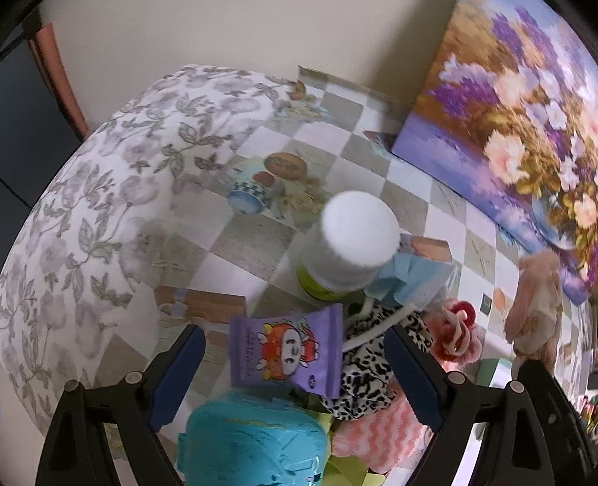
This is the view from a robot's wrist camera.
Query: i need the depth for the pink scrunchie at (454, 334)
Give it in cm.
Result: The depth is 14.0 cm.
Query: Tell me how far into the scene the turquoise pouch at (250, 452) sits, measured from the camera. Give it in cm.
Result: Estimated at 9.0 cm.
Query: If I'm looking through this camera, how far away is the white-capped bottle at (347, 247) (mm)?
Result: 132 mm from the camera.
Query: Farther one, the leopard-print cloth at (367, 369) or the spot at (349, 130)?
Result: It would be the spot at (349, 130).
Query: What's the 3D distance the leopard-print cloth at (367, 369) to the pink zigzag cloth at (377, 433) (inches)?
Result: The distance is about 2.4 in.
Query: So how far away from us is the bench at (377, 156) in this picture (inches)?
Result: The bench at (377, 156) sits about 12.2 in away.
